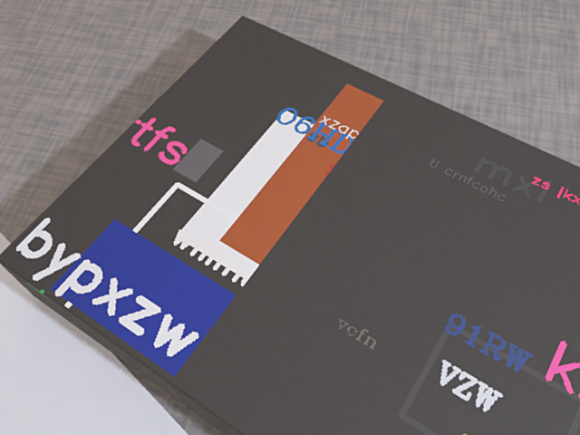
<question>Give me the depth of point <53, 144>.</question>
<answer>10.6 inches</answer>
<question>Estimate the distance that separates point <201, 62> and point <331, 342>.</question>
<answer>5.2 inches</answer>
<question>Along the viewing direction, how far away is point <390, 362>?</question>
<answer>7.0 inches</answer>
